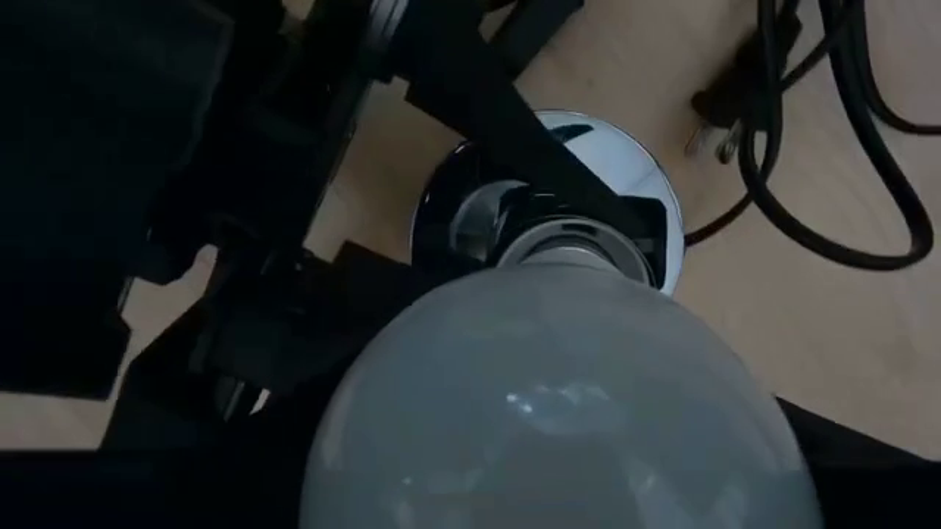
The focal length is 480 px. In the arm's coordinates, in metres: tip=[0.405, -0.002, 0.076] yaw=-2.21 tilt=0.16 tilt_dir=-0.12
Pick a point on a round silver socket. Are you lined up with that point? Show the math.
Round silver socket: at (619, 162)
Where the gripper would land: (516, 272)
Offset right in the image ≈ 0.035 m
Offset up in the image ≈ 0.041 m
Image right, in the arm's axes = (cos(yaw), sin(yaw)) = (cos(-2.21), sin(-2.21)) = (-0.597, -0.803)
Image up, in the arm's axes = (-sin(yaw), cos(yaw)) = (0.803, -0.597)
Move = offset right × image right + offset up × image up = 0.035 × (-0.597, -0.803) + 0.041 × (0.803, -0.597) = (0.012, -0.053) m
Target = tip + move = (0.405, -0.002) + (0.012, -0.053) = (0.417, -0.055) m
Length of the move = √(0.012² + (-0.053)²) = 0.054 m
Lined up (within 0.02 m)? 0.054 ≥ 0.02, so no
